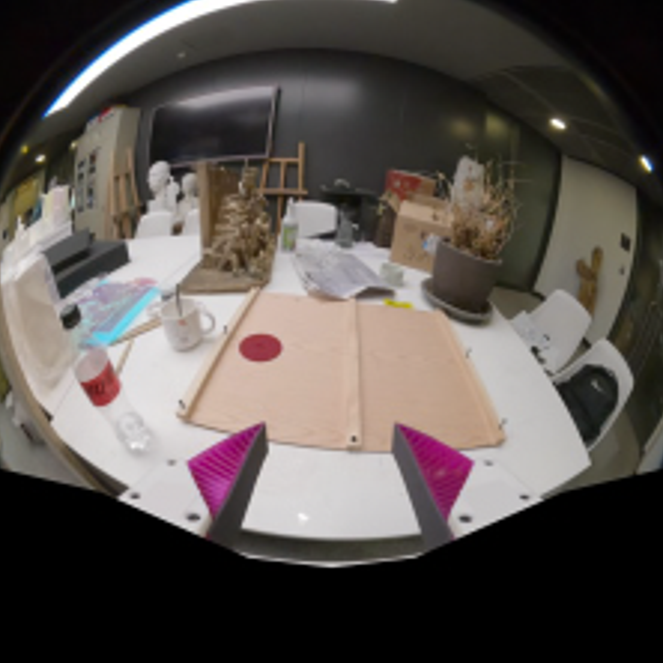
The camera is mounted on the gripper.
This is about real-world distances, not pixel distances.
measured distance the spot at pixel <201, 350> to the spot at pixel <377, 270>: 0.704 m
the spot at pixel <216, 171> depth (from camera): 0.684 m
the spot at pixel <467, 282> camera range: 0.668 m
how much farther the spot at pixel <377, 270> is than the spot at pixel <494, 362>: 0.407 m
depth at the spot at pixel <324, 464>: 0.334 m
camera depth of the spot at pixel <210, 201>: 0.680 m
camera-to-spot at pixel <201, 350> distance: 0.498 m
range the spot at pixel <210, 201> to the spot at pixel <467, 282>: 0.815 m
